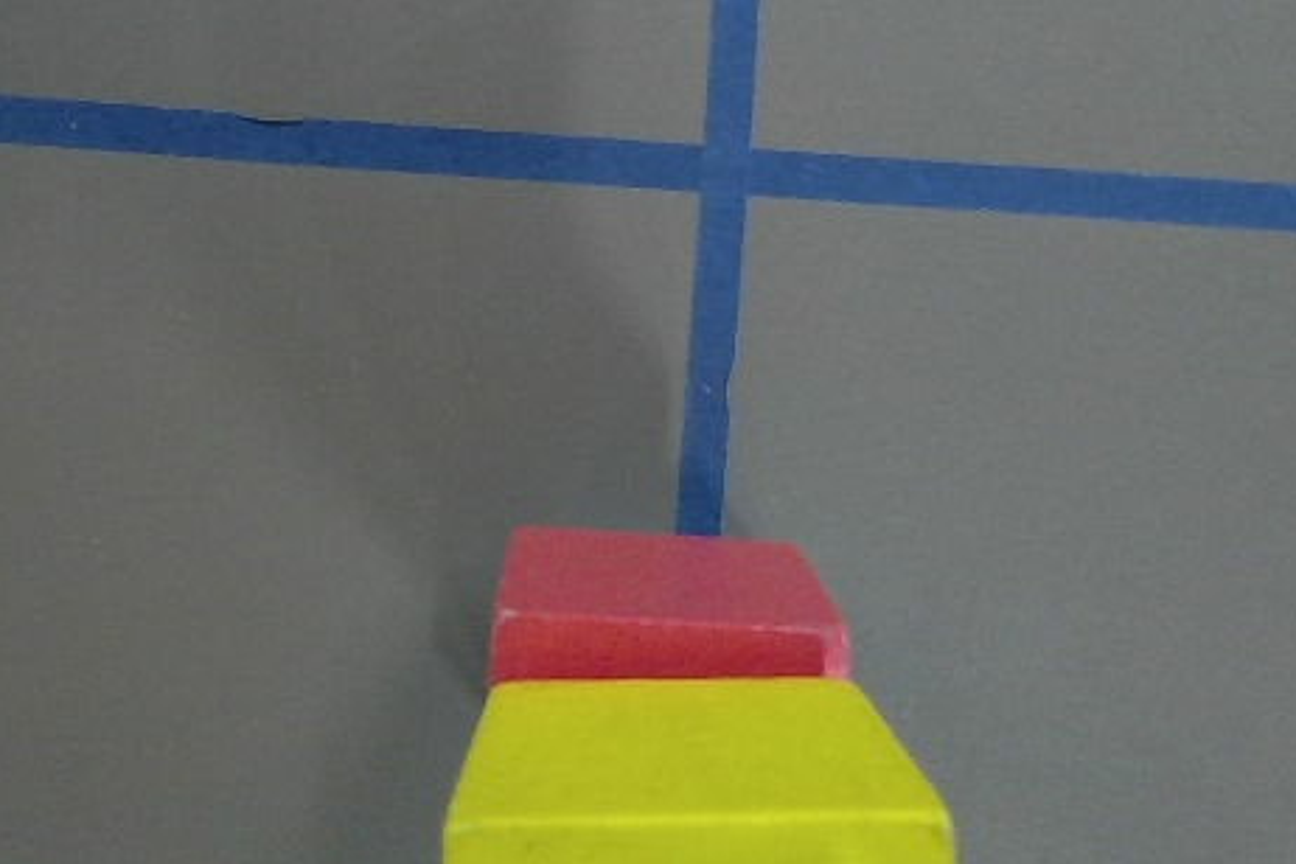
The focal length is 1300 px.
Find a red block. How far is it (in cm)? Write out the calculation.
Pixel: (666, 607)
Edge pixels: (497, 606), (833, 603)
Size in pixels = √((833 − 497)² + (606 − 603)²) = 336 px
Real size ≈ 5.4 cm
Depth = focal length × real size ÷ size in pixels = 1300 × 5.4 ÷ 336 = 20.9 cm
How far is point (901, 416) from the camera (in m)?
0.278
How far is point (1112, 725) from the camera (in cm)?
28.2
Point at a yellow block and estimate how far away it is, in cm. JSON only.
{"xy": [697, 817], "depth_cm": 14.6}
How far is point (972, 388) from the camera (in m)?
0.278
